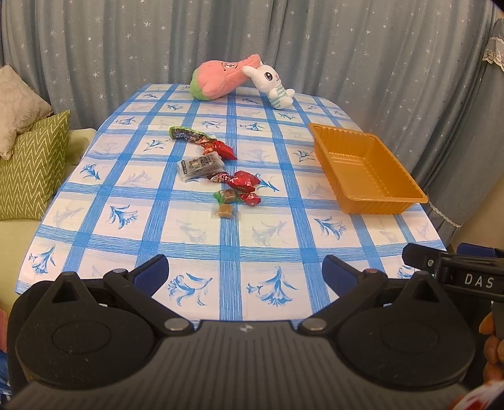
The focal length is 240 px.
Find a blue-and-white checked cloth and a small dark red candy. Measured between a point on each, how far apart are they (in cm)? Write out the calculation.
Blue-and-white checked cloth: pixel (125, 208), depth ≈ 35.4 cm
Small dark red candy: pixel (219, 177), depth ≈ 41.9 cm
Gap across the image ≈ 16.3 cm
Depth gap = 41.9 − 35.4 = 6.5 cm
Distance = √(gap across the image² + depth gap²) = √(16.3² + 6.5²) = 17.5 cm
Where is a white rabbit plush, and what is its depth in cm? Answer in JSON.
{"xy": [265, 77], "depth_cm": 64.2}
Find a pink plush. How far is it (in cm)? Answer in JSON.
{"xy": [214, 79], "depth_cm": 64.0}
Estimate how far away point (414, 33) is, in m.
0.70
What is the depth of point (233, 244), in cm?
33.6
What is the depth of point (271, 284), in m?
0.29
